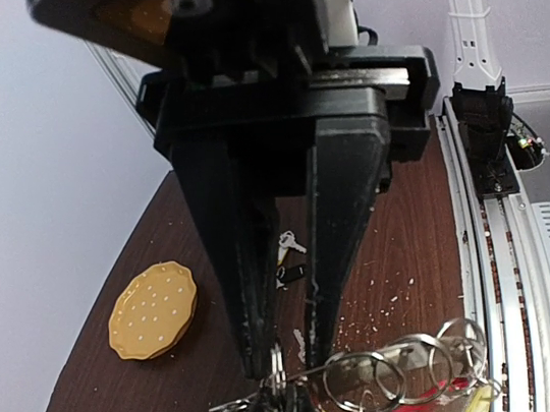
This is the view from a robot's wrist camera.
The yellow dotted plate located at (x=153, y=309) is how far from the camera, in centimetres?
I'd say 55.3 centimetres.
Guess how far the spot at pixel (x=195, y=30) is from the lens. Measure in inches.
I'd estimate 1.9 inches.
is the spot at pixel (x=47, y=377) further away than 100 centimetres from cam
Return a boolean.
false
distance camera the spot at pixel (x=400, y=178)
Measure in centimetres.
Roughly 54.9 centimetres.
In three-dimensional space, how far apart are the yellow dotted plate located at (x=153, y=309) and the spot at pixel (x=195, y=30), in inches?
22.8 inches or so.
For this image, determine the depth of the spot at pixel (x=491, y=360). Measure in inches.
Close to 11.6 inches.
